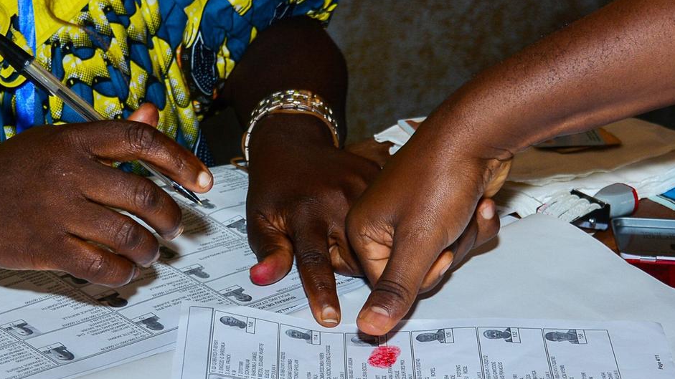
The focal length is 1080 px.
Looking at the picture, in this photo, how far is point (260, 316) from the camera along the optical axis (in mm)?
976

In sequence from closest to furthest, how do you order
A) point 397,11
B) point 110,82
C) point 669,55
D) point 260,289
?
1. point 669,55
2. point 260,289
3. point 110,82
4. point 397,11

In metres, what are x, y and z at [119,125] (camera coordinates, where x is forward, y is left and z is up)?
(1.02, 0.21, 0.06)

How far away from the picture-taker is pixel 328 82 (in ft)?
4.79

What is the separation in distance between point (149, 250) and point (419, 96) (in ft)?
6.31

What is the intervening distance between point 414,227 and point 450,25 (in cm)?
190

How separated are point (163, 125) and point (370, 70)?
4.28 feet

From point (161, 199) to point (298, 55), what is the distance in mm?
544

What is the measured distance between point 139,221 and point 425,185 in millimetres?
307

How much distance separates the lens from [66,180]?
3.27ft

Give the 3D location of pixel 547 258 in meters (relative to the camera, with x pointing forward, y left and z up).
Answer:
(1.10, -0.21, -0.07)

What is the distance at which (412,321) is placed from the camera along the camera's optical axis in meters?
0.99

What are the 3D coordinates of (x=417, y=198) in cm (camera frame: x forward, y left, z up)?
(101, -7, -1)

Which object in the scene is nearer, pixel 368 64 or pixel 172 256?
pixel 172 256

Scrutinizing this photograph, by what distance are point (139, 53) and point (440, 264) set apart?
62 centimetres

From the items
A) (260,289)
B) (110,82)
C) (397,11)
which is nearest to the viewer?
(260,289)

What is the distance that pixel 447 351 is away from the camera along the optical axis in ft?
3.07

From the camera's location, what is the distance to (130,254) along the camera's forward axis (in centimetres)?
100

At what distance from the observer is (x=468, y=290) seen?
1.05 meters

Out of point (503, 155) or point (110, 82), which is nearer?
point (503, 155)

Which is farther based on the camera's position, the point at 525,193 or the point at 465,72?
the point at 465,72

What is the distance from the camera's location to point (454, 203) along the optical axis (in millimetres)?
1005

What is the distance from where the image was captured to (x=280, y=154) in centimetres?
127
